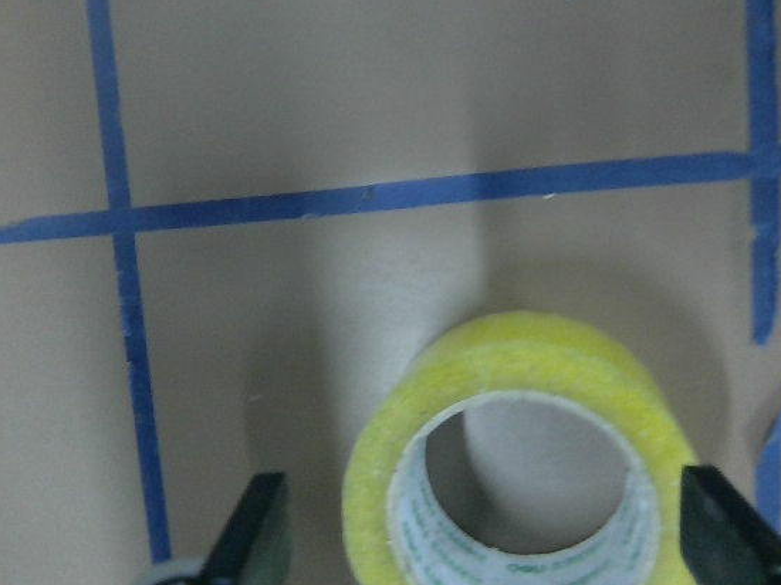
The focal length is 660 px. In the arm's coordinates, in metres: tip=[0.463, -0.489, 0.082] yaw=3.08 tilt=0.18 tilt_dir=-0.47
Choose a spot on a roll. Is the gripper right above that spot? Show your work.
Roll: at (521, 354)
Going straight down, the gripper lands at: (503, 397)
Offset right in the picture ≈ 0.009 m
Offset up in the picture ≈ 0.026 m
Picture right, in the arm's axes = (cos(yaw), sin(yaw)) = (cos(3.08), sin(3.08)) = (-0.998, 0.062)
Picture up, in the arm's axes = (-sin(yaw), cos(yaw)) = (-0.062, -0.998)
Move = offset right × picture right + offset up × picture up = 0.009 × (-0.998, 0.062) + 0.026 × (-0.062, -0.998) = (-0.011, -0.025) m
Goal = tip + move = (0.463, -0.489) + (-0.011, -0.025) = (0.452, -0.514) m
Length of the move = √((-0.011)² + (-0.025)²) = 0.027 m
Lined up (within 0.02 m)? 0.027 ≥ 0.02, so no
